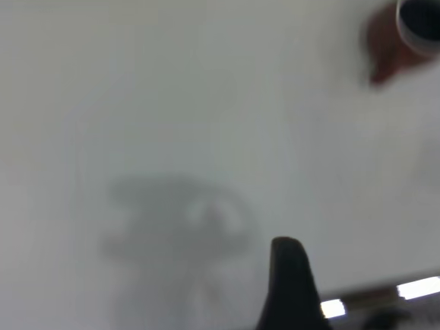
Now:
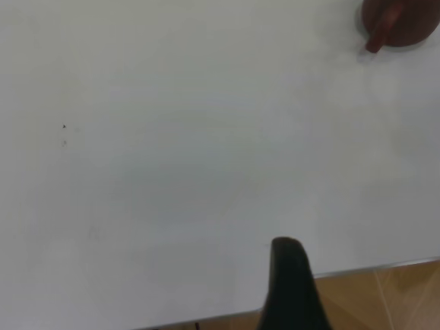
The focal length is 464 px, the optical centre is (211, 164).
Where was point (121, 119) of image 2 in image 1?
[130, 171]
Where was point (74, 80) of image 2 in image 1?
[77, 132]
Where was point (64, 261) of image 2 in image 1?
[103, 311]
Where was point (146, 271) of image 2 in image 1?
[172, 314]
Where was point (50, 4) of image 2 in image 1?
[33, 38]
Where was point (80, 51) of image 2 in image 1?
[77, 96]
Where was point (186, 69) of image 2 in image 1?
[186, 109]
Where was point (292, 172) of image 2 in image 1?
[293, 213]
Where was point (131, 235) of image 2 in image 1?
[155, 283]
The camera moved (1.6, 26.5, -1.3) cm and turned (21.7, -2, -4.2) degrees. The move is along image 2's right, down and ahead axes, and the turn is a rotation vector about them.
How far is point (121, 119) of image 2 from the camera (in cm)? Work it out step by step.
Same point in image 1: (130, 171)
Lens distortion: small
With the camera's turn undone = (130, 171) rotated by (-21.7, 2, 4.2) degrees = (134, 350)
Shift in y = 350 − 119 = 231 px
Pixels from centre = 350 − 164 = 186 px
Depth = (focal length × move down − pixels from centre × move ahead) / shift = (464 × 26.5 − 186 × (-1.3)) / 231 = (12296 − (-241.8)) / 231 = 12537.8 / 231 = 54.3 cm
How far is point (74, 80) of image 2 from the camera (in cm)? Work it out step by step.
Same point in image 1: (77, 132)
Lens distortion: small
With the camera's turn undone = (77, 132) rotated by (-21.7, 2, 4.2) degrees = (85, 302)
Shift in y = 302 − 80 = 222 px
Pixels from centre = 302 − 164 = 138 px
Depth = (focal length × move down − pixels from centre × move ahead) / shift = (464 × 26.5 − 138 × (-1.3)) / 222 = (12296 − (-179.4)) / 222 = 12475.4 / 222 = 56.2 cm
